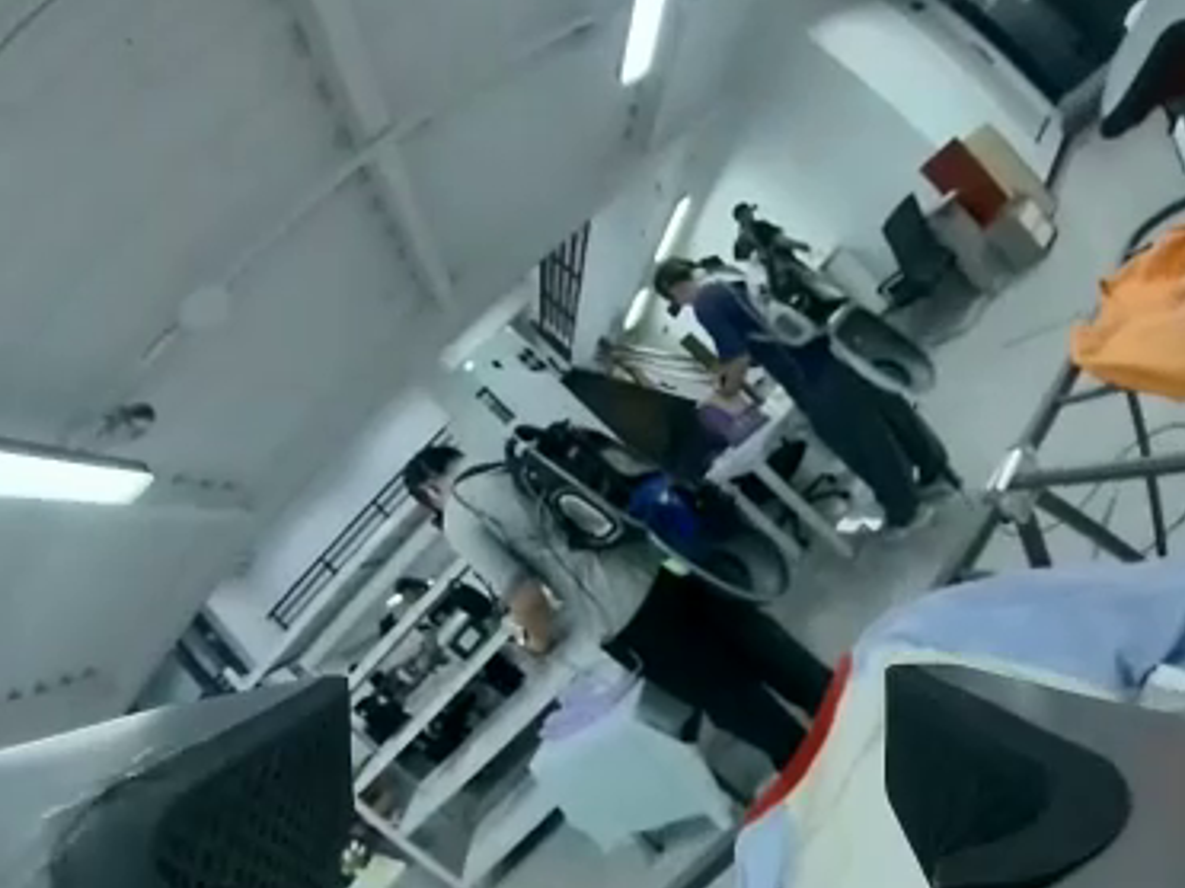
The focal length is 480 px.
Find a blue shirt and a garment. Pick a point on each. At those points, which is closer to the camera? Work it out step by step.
Blue shirt: at (736, 330), depth ≈ 198.8 cm
Garment: at (701, 643), depth ≈ 130.6 cm
Comparison: 130.6 < 198.8
Answer: garment
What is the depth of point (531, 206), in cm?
316.1
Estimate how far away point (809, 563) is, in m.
2.625
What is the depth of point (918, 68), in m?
3.037
